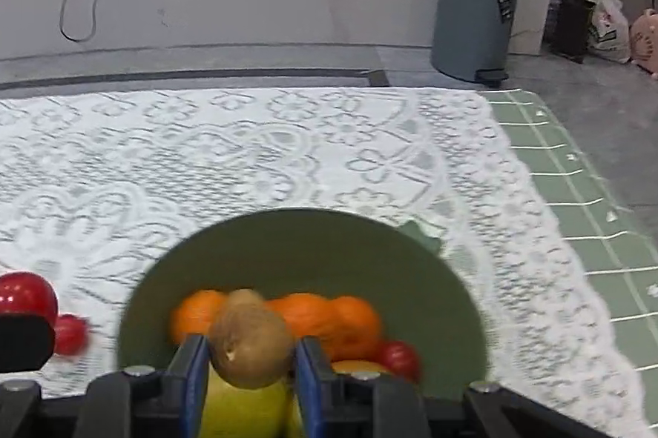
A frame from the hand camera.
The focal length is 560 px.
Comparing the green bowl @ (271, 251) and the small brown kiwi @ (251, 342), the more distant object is the green bowl.
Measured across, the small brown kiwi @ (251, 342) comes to 2.4 cm.
